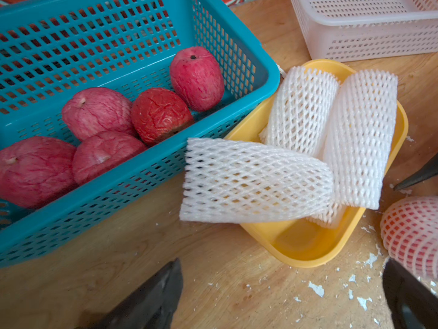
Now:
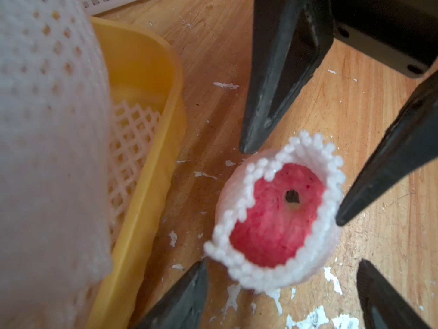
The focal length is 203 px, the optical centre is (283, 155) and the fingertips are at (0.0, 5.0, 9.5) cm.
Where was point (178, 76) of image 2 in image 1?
[406, 129]
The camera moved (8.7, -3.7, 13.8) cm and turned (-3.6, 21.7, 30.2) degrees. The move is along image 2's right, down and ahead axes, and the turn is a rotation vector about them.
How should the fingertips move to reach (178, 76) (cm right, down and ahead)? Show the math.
Match in image 1: (406, 129)
Lens distortion: small
Without the rotation = (406, 129) rotated by (3.6, -21.7, -30.2) degrees = (293, 86)
Shift in x = 293 - 178 = 115 px
Pixels from centre = 293 - 283 = 10 px
Depth = (focal length × move right - pixels from centre × move ahead) / shift = (203 × 8.7 - 10 × 13.8) / 115 = (1766.1 - 138) / 115 = 1628.1 / 115 = 14.2 cm
Right of the camera ≈ -7.3 cm
Down from the camera ≈ -5.2 cm
Offset = (right, down, depth) - fingertips = (-7.3, -5.2, 14.2) - (0.0, 5.0, 9.5) = (-7.3, -10.2, 4.7) cm
Would the fingertips close on that exact spot? no
